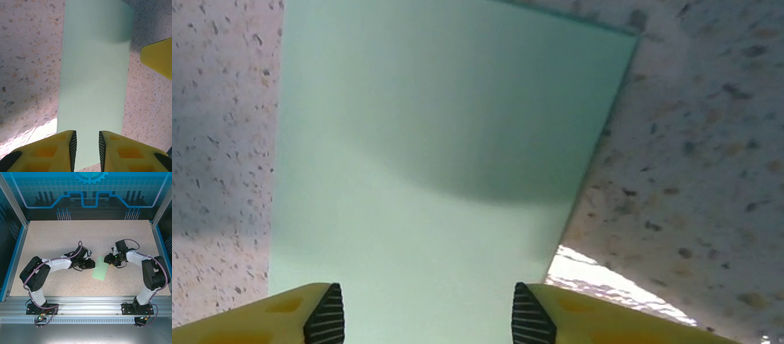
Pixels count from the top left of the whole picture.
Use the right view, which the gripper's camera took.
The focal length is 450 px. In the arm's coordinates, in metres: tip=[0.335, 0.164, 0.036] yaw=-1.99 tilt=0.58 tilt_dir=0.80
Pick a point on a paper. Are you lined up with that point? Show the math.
Paper: at (443, 168)
Where the gripper would land: (486, 246)
Gap right in the image ~ -0.013 m
Gap up in the image ~ 0.019 m
Image right, in the arm's axes = (cos(yaw), sin(yaw)) = (cos(-1.99), sin(-1.99)) = (-0.407, -0.913)
Image up, in the arm's axes = (-sin(yaw), cos(yaw)) = (0.913, -0.407)
Move = gap right * image right + gap up * image up = -0.013 * (-0.407, -0.913) + 0.019 * (0.913, -0.407) = (0.023, 0.004) m
Target = tip + move = (0.335, 0.164) + (0.023, 0.004) = (0.358, 0.168) m
Length of the move = sqrt(0.023**2 + 0.004**2) = 0.023 m
Lined up (within 0.02 m)? 0.023 >= 0.02, so no
